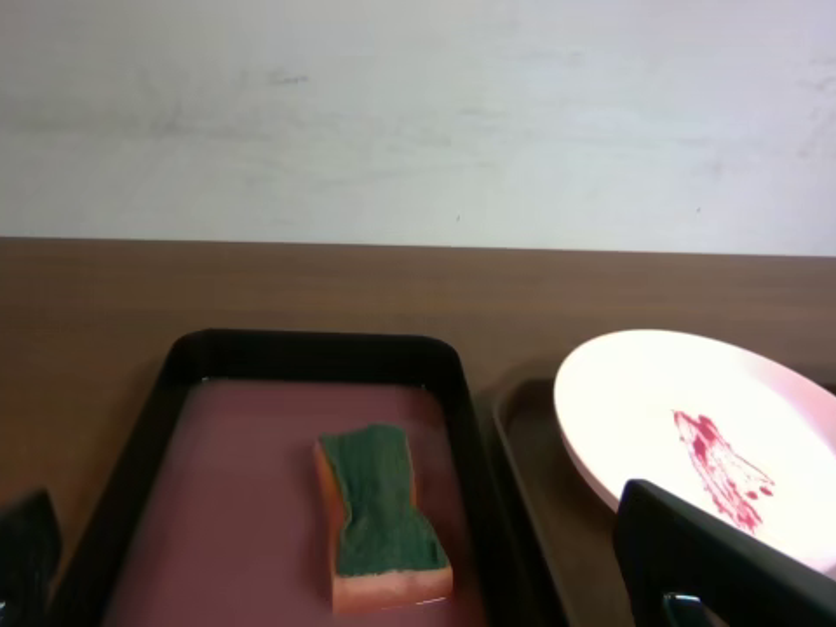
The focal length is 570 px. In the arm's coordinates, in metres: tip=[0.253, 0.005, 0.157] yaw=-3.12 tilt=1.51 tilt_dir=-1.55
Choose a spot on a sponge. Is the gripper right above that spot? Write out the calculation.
Sponge: pixel (387, 559)
Where the gripper would land: below the image
Error right in the image ~ 0.027 m
Error up in the image ~ 0.100 m
Image right, in the arm's axes = (cos(yaw), sin(yaw)) = (cos(-3.12), sin(-3.12)) = (-1.000, -0.022)
Image up, in the arm's axes = (-sin(yaw), cos(yaw)) = (0.022, -1.000)
Move = error right * image right + error up * image up = 0.027 * (-1.000, -0.022) + 0.100 * (0.022, -1.000) = (-0.025, -0.101) m
Target = tip + move = (0.253, 0.005) + (-0.025, -0.101) = (0.228, -0.096) m
Distance to move = sqrt((-0.025)**2 + (-0.101)**2) = 0.104 m
Lined up (within 0.02 m)? 0.104 >= 0.02, so no
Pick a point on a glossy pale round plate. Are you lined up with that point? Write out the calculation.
Glossy pale round plate: pixel (694, 417)
Where the gripper would land: below the image
Error right in the image ~ 0.234 m
Error up in the image ~ 0.216 m
Image right, in the arm's axes = (cos(yaw), sin(yaw)) = (cos(-3.12), sin(-3.12)) = (-1.000, -0.022)
Image up, in the arm's axes = (-sin(yaw), cos(yaw)) = (0.022, -1.000)
Move = error right * image right + error up * image up = 0.234 * (-1.000, -0.022) + 0.216 * (0.022, -1.000) = (-0.229, -0.221) m
Target = tip + move = (0.253, 0.005) + (-0.229, -0.221) = (0.024, -0.216) m
Distance to move = sqrt((-0.229)**2 + (-0.221)**2) = 0.318 m
Lined up (within 0.02 m)? 0.318 >= 0.02, so no
